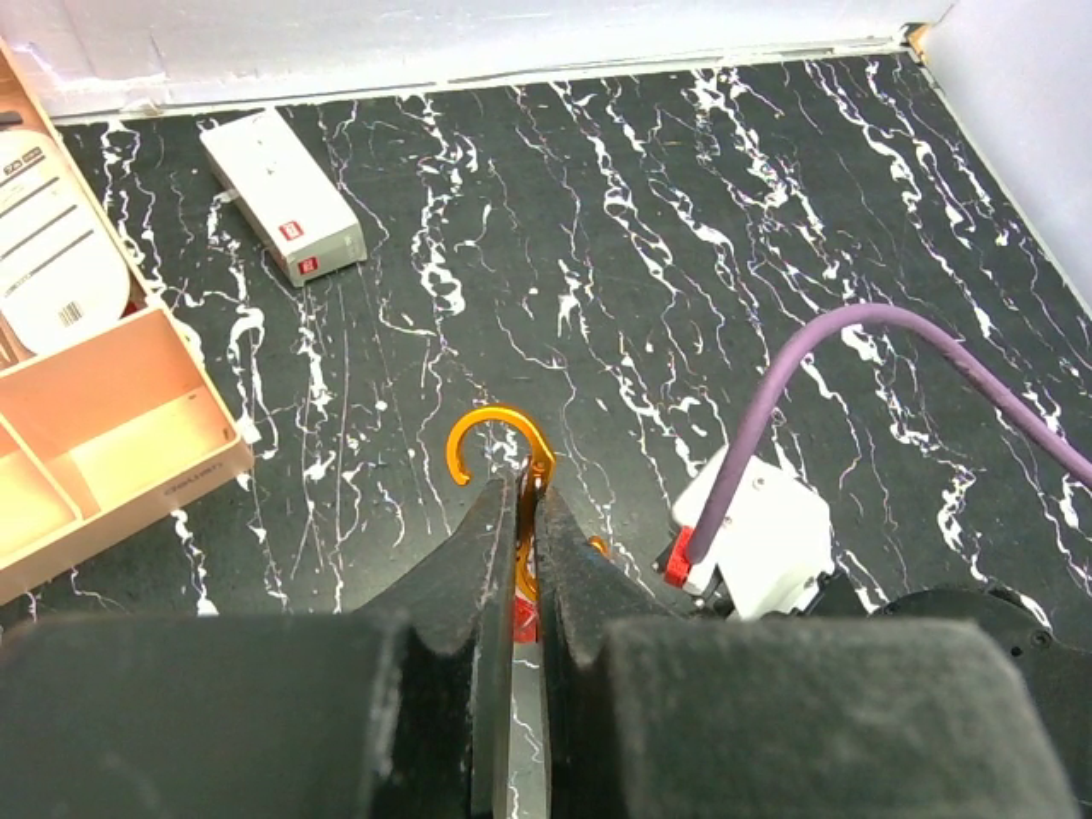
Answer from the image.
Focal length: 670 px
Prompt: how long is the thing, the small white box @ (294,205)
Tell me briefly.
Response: My estimate is 0.120 m.

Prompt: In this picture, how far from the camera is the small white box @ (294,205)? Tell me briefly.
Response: 0.421 m or so.

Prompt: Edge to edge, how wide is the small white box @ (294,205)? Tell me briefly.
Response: My estimate is 0.057 m.

